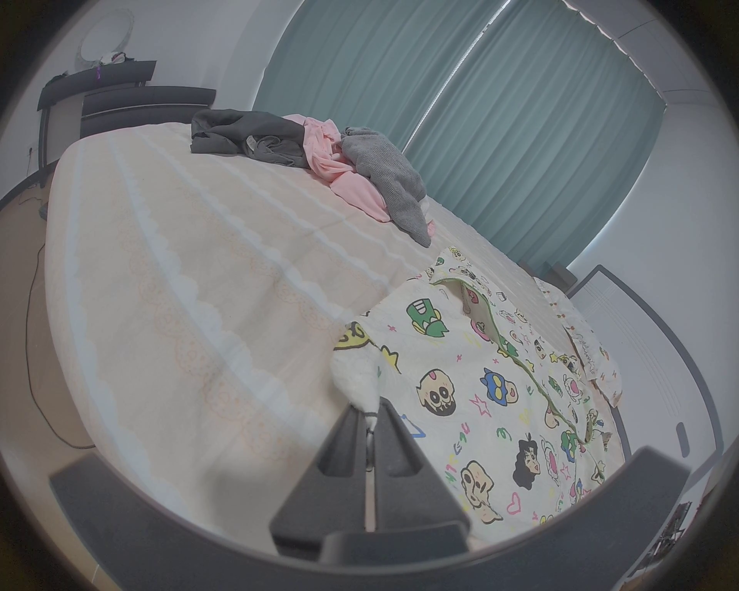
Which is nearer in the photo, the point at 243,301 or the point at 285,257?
the point at 243,301

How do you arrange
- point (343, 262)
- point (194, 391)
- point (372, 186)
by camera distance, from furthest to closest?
point (372, 186), point (343, 262), point (194, 391)

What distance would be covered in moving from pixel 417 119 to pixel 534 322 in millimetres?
1511

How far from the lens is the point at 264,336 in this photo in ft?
0.367

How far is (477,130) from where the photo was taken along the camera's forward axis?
1031 mm

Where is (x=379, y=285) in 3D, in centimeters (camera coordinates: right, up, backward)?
(1.2, 1.0, -20.8)

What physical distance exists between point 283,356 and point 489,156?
5.544 feet

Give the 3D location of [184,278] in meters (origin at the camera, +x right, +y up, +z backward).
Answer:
(-0.124, 0.012, -0.105)

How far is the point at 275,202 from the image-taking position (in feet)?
0.762

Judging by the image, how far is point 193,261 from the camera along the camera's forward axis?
11.7cm

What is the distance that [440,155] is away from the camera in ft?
3.976

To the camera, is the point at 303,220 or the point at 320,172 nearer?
the point at 303,220

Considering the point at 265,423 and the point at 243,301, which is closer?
the point at 265,423

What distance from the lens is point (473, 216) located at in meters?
1.356

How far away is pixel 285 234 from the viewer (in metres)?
0.193

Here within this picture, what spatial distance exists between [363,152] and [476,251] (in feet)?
1.629

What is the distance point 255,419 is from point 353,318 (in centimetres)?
9.9

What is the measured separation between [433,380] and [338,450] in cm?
9.8

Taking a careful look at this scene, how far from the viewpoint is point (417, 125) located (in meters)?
1.145

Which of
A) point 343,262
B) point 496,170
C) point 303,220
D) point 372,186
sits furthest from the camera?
point 496,170

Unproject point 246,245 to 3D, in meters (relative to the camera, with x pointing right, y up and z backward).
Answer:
(-0.107, 0.044, -0.155)

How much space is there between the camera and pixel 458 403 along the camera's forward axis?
0.131m

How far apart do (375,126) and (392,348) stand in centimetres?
171.6
